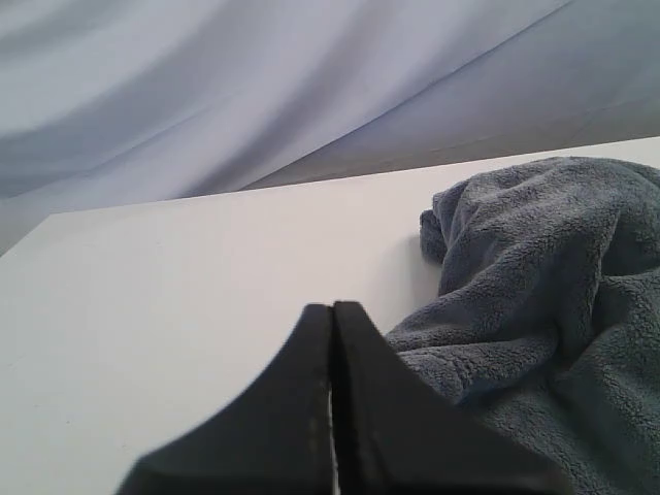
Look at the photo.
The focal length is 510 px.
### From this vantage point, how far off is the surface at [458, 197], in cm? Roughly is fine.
43 centimetres.

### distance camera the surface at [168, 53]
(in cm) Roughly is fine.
101 centimetres.

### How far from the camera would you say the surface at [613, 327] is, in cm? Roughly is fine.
31 centimetres.

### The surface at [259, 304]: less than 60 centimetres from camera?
Yes.

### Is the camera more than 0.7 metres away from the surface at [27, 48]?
Yes.

